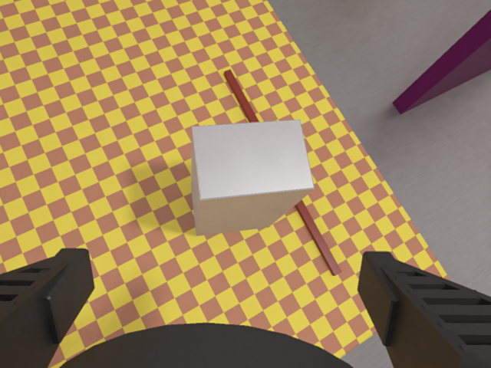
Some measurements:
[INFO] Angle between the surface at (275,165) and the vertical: 90°
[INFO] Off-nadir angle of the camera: 19°
